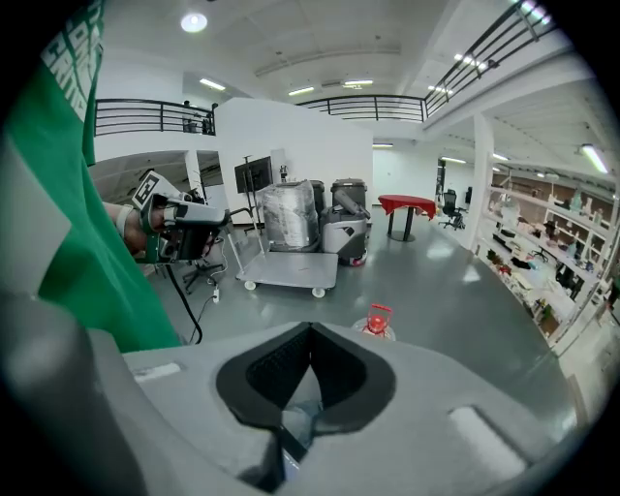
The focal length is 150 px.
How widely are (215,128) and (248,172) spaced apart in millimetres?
2213

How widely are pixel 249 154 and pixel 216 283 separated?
10.653 ft

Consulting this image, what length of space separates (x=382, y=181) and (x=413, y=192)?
128.2cm

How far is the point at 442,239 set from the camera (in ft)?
7.70

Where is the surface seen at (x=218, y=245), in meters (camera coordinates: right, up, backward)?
(-2.074, 0.129, -3.040)

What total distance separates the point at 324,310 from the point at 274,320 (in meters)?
0.45

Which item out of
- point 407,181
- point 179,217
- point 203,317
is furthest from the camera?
point 407,181

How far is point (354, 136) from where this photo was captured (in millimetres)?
2420

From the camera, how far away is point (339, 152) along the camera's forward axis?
2.65 meters

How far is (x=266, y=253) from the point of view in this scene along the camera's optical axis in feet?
6.58

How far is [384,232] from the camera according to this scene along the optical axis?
288.7 cm

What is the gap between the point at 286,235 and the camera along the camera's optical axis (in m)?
1.95

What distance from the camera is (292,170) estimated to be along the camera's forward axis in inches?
121.30

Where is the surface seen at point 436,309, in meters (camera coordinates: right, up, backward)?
(1.198, -0.550, -1.070)

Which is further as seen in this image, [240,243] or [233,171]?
[233,171]

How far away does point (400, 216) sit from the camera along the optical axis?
150.80 inches

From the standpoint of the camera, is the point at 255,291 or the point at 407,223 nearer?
the point at 255,291

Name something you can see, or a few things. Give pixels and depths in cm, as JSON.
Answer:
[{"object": "red table", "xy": [407, 205], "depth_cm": 197.1}, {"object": "jug", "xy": [376, 323], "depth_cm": 56.6}, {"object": "flat grey cart", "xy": [291, 271], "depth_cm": 155.7}]
